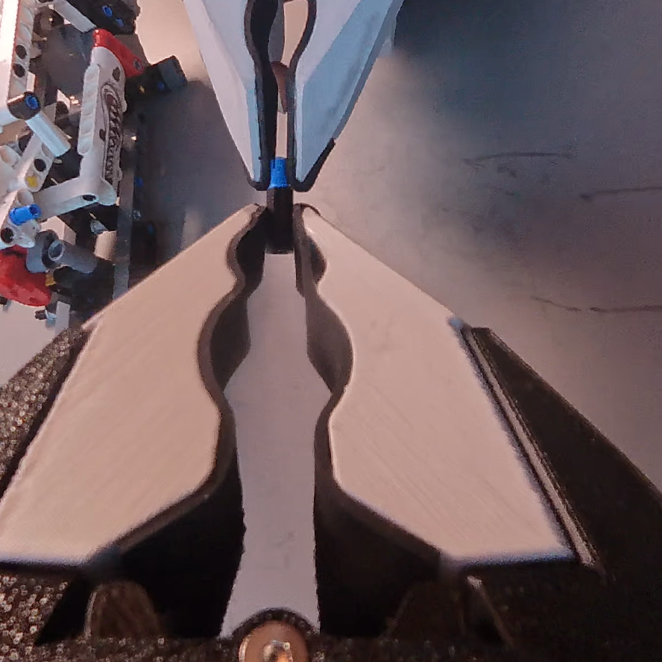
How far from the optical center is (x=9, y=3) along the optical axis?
20.3 cm

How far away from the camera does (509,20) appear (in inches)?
8.57

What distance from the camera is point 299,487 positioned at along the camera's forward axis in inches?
7.84

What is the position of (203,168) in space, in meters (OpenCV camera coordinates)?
(-0.059, -0.075, 0.262)

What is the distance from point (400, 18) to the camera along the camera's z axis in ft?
0.79

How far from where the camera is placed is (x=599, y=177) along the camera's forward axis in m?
0.19

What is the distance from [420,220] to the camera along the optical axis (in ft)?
0.69

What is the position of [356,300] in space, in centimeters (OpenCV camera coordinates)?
(0.4, -0.6, 10.4)

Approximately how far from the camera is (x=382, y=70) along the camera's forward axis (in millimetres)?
236

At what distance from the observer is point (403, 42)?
0.773 feet

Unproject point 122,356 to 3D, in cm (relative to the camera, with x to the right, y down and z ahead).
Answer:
(-3.2, 0.3, 9.0)

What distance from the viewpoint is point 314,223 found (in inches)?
4.92
